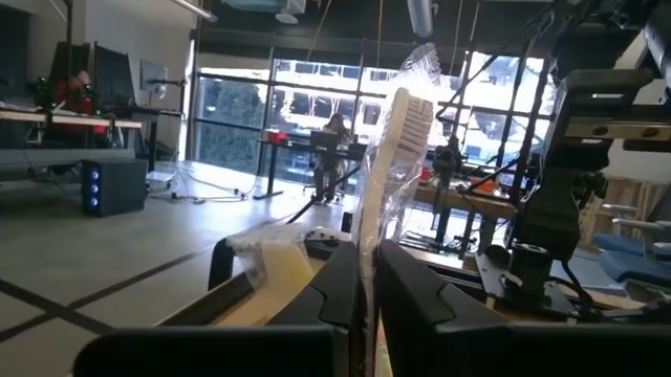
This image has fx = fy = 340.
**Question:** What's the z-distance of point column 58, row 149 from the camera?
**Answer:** ~2.868 meters

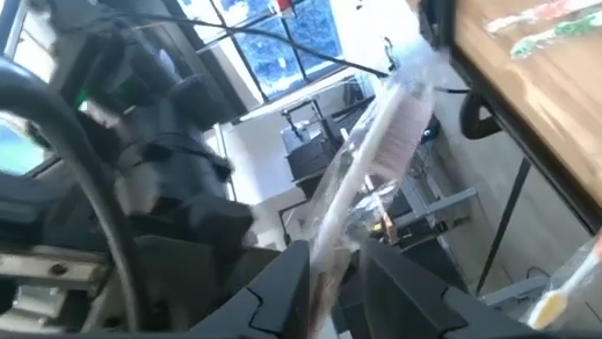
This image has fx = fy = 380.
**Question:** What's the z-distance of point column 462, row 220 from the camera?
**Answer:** ~4.047 meters

